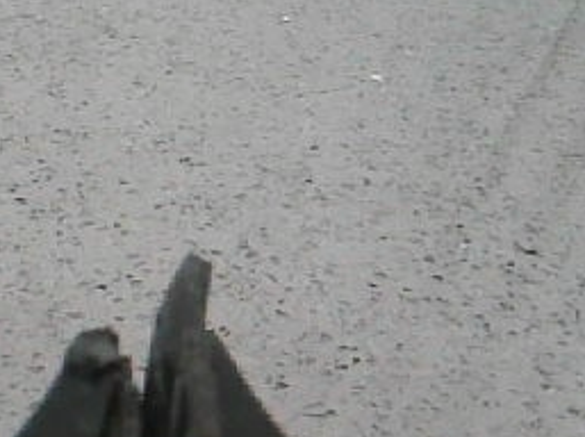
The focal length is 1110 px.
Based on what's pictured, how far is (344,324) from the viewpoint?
0.252 metres

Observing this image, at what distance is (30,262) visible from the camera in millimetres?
245

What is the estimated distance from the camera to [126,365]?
11.3cm

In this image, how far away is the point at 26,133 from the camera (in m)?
0.294

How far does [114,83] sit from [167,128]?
3.0 centimetres

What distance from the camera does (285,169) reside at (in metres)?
0.307

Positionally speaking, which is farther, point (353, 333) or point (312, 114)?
point (312, 114)

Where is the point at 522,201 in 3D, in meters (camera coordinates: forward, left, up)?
(0.319, -0.063, 0.005)

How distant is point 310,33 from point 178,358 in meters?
0.297

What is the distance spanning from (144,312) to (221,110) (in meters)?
0.105

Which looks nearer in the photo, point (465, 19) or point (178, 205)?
point (178, 205)

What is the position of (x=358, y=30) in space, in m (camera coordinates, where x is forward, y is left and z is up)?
(0.408, -0.024, 0.068)

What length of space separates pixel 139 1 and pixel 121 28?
1.13 inches

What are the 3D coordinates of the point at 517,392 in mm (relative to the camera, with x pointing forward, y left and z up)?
(245, -47, -36)

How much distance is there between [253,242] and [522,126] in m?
0.127

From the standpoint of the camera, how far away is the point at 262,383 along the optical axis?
229mm

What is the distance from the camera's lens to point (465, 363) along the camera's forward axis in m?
0.250

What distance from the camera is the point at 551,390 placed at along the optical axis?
0.248 metres

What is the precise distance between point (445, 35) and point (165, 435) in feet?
1.097

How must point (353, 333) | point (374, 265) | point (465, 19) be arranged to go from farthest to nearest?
point (465, 19), point (374, 265), point (353, 333)

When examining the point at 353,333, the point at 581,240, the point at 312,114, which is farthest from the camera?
the point at 312,114

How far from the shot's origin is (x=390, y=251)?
283mm

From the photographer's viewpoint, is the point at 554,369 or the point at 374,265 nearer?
the point at 554,369
